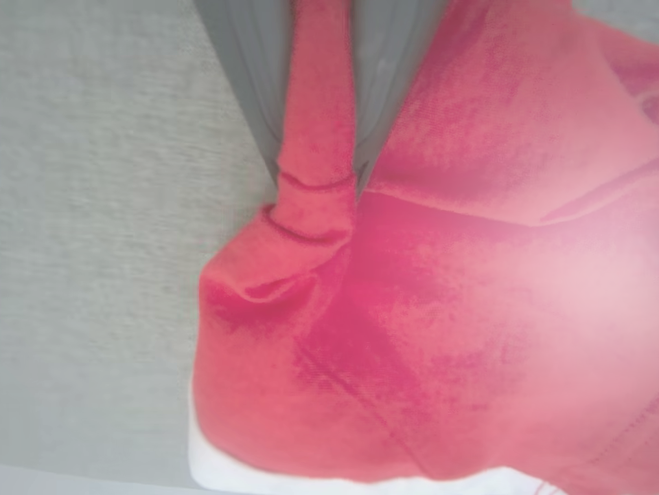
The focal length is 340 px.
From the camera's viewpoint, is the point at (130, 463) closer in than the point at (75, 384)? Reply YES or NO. NO
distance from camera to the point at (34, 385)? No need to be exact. The point at (34, 385) sits 14 centimetres from the camera.
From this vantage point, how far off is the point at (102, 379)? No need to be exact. Measured from the camera, the point at (102, 379) is 13 centimetres away.
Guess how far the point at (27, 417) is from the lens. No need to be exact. The photo places the point at (27, 417) at a depth of 15 centimetres.
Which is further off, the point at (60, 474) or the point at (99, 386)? When the point at (60, 474) and the point at (99, 386) are compared by camera distance, the farther is the point at (60, 474).
